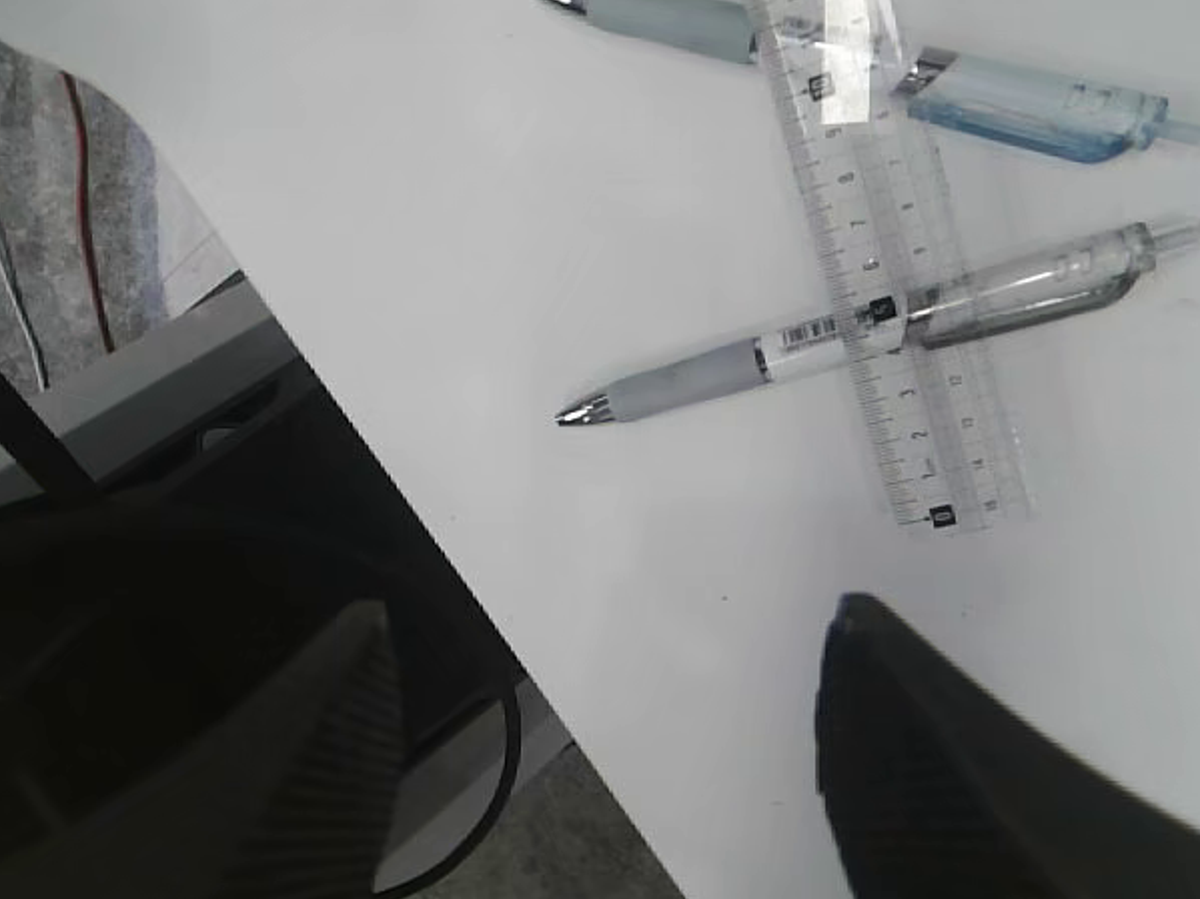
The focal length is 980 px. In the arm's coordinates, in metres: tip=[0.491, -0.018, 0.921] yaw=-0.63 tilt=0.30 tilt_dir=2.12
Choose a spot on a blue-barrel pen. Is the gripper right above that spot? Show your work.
Blue-barrel pen: at (1030, 107)
Going straight down, the gripper lands at: (735, 374)
Error right in the picture ≈ 0.058 m
Error up in the picture ≈ 0.061 m
Picture right, in the arm's axes = (cos(yaw), sin(yaw)) = (cos(-0.63), sin(-0.63)) = (0.808, -0.589)
Picture up, in the arm's axes = (-sin(yaw), cos(yaw)) = (0.589, 0.808)
Move = error right × picture right + error up × picture up = 0.058 × (0.808, -0.589) + 0.061 × (0.589, 0.808) = (0.083, 0.015) m
New position = tip + move = (0.491, -0.018) + (0.083, 0.015) = (0.574, -0.003) m
Distance to move = √(0.083² + 0.015²) = 0.084 m
Lined up (within 0.02 m)? 0.084 ≥ 0.02, so no
